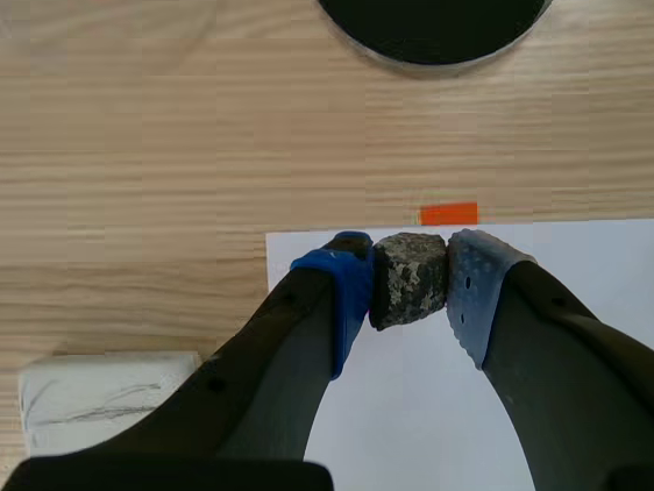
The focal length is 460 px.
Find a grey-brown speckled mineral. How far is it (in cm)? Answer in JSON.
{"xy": [409, 279], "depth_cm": 13.8}
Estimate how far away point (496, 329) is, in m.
0.12
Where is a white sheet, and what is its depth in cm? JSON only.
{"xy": [598, 279], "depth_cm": 16.0}
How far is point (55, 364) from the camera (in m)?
0.16
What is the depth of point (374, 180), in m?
0.16
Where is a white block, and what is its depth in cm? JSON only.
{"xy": [104, 396], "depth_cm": 15.4}
